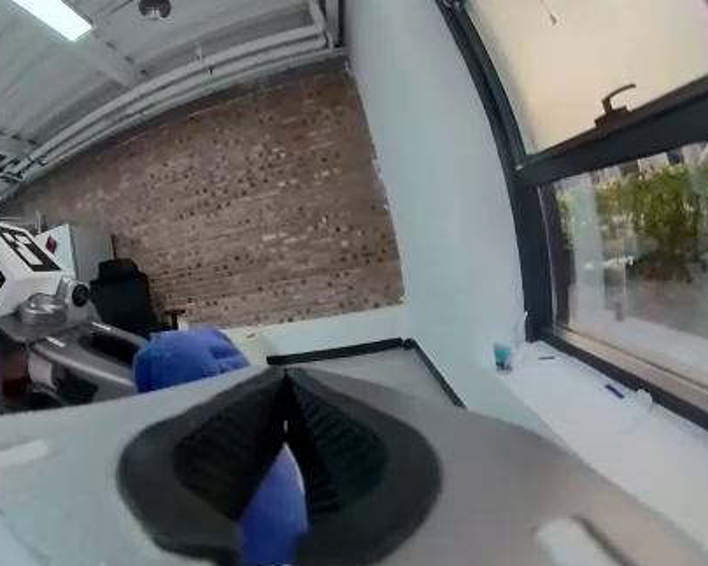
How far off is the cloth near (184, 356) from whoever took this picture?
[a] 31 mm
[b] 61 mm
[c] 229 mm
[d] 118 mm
[d]

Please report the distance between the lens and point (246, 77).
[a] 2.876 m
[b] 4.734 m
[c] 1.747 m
[c]

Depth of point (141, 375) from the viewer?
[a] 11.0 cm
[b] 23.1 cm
[a]

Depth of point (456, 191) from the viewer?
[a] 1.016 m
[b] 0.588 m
[a]

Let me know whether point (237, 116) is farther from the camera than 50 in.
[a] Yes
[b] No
[a]

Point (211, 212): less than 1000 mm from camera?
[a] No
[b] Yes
[a]

